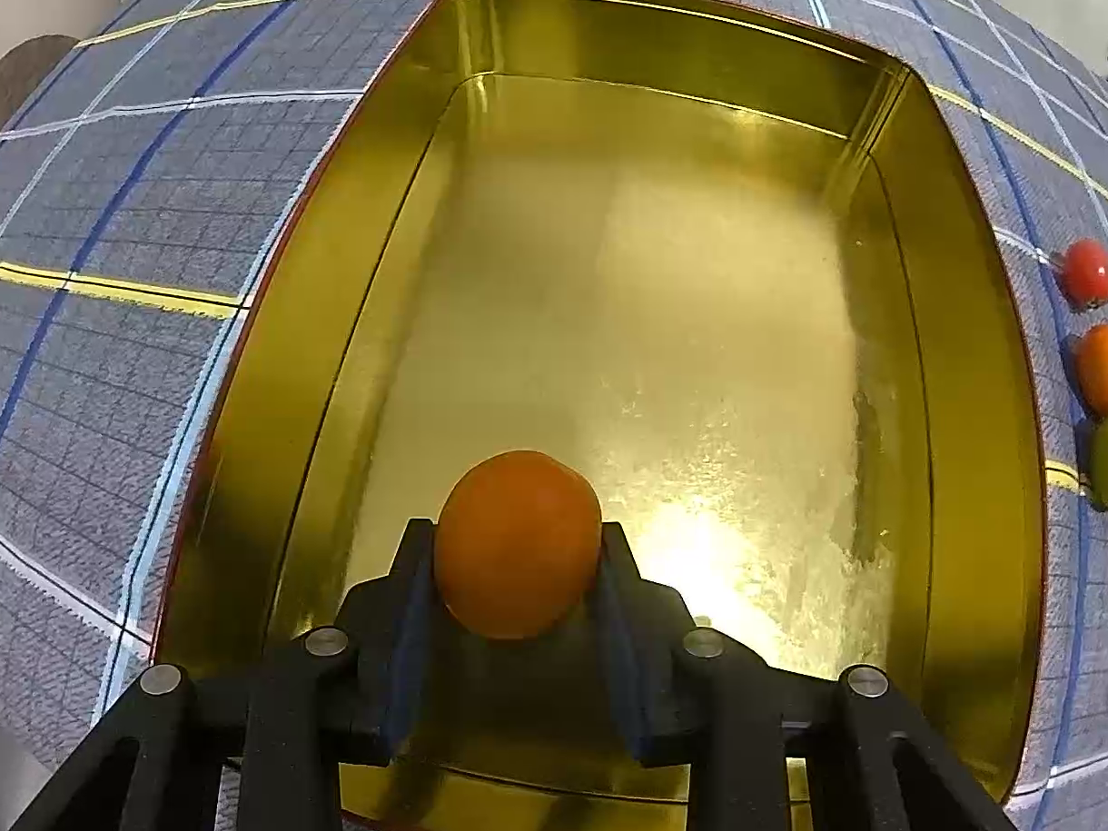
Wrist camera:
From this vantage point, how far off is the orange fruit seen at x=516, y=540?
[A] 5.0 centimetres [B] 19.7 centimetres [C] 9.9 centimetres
C

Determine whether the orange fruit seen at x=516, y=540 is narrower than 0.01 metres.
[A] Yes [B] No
B

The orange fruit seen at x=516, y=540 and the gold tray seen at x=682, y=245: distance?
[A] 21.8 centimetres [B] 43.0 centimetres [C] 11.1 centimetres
C

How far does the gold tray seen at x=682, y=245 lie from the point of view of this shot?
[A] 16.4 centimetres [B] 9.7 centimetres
A

